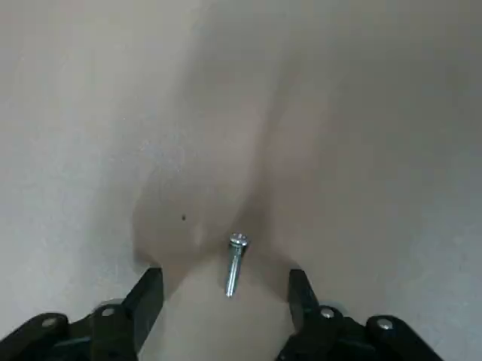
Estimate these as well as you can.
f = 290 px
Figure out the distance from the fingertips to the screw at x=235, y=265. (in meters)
0.013 m.
